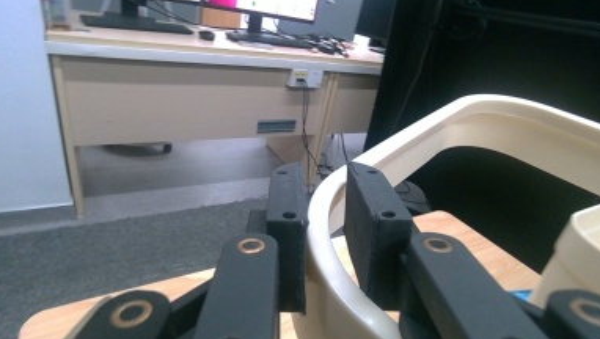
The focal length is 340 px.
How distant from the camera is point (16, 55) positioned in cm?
104.4

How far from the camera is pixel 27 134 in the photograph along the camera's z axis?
45.62 inches

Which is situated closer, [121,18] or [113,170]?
[121,18]

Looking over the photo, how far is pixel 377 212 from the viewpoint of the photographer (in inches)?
3.09

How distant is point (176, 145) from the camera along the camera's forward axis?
2.070 m

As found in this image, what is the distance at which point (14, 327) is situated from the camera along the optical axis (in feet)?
3.082

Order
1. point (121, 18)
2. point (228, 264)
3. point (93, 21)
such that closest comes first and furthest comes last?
point (228, 264)
point (93, 21)
point (121, 18)

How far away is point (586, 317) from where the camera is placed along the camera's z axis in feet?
0.178

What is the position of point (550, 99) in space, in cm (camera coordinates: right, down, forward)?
(84.4, -23.6, 116.9)

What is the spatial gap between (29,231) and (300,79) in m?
1.263

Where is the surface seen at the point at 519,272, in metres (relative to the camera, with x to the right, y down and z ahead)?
(0.412, 0.194, 0.648)

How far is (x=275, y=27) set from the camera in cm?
191.2

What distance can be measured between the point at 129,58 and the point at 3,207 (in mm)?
733

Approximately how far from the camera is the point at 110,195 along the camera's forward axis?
5.042ft

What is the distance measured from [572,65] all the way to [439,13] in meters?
0.489

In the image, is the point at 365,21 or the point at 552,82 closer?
the point at 552,82

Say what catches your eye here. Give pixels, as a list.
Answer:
- ring [506, 126]
- bin [592, 250]

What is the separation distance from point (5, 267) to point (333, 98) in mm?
1482
